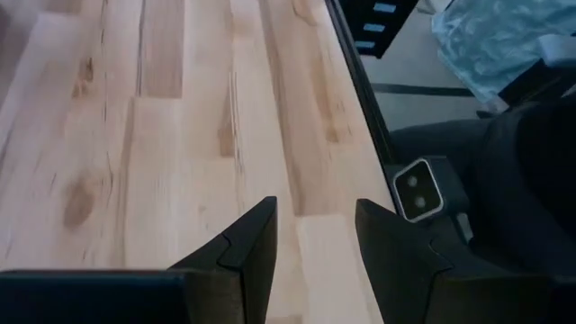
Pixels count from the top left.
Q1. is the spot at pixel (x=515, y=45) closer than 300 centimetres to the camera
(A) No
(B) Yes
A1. (B)

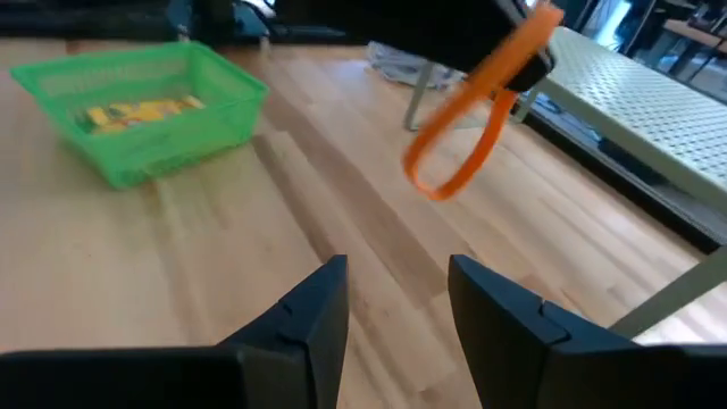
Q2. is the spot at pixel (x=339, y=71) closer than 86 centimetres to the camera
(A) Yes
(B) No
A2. (A)

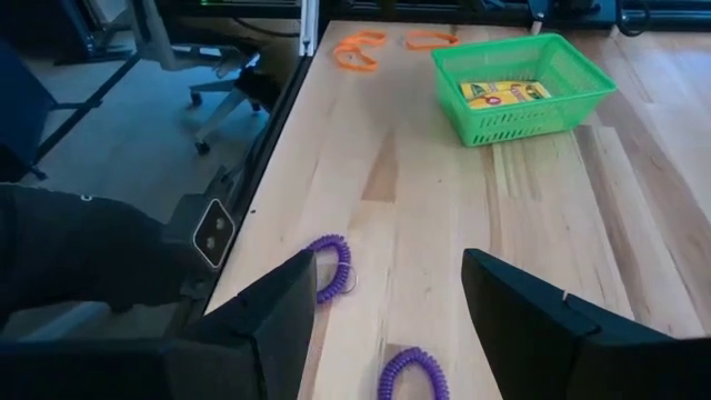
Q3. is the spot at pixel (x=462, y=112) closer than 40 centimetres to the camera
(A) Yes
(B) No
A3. (A)

